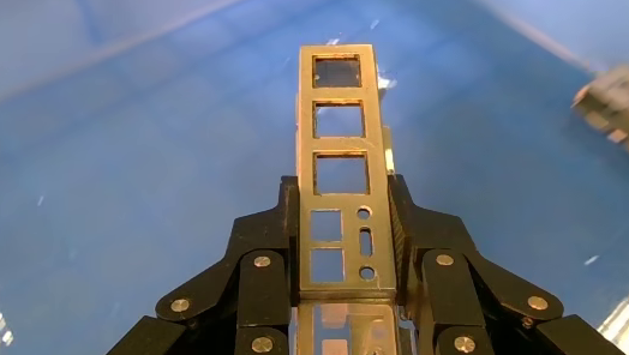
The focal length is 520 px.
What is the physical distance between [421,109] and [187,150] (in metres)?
0.114

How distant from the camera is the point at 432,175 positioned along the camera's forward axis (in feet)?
0.773

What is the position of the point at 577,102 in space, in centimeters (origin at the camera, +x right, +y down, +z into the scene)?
(12.8, -3.6, 25.3)

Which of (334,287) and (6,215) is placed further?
(6,215)

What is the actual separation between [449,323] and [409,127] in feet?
0.530

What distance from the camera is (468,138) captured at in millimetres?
249

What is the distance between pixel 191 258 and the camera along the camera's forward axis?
207mm

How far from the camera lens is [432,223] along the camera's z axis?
0.135 m

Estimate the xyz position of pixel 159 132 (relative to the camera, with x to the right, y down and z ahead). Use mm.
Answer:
(-72, -21, 242)

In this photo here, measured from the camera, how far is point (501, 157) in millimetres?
242

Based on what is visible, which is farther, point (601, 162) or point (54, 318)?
point (601, 162)

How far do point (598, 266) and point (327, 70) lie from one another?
0.135 metres

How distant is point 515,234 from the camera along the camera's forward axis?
218 millimetres

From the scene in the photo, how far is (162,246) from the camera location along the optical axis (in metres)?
0.210

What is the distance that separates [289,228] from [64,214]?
12.6cm

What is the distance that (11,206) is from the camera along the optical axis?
21.6cm

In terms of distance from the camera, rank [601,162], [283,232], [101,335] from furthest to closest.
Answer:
1. [601,162]
2. [101,335]
3. [283,232]

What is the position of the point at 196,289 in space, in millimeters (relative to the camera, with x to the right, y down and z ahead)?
(-26, 24, 112)

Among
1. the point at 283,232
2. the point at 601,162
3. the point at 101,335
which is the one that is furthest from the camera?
the point at 601,162

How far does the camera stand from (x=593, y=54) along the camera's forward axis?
270mm

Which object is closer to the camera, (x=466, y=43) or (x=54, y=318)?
(x=54, y=318)

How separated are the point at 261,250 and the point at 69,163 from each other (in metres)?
0.144

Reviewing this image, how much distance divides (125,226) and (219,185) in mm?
42
